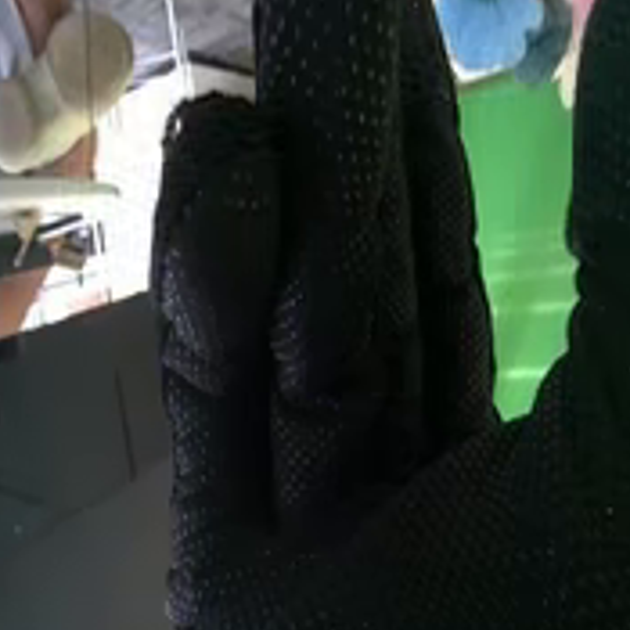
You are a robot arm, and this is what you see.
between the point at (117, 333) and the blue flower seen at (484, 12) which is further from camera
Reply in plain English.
The point at (117, 333) sits farther back.
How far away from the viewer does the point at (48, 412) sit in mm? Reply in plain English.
The point at (48, 412) sits about 557 millimeters away.
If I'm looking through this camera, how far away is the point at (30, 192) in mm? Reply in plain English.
Maybe 454 millimeters.
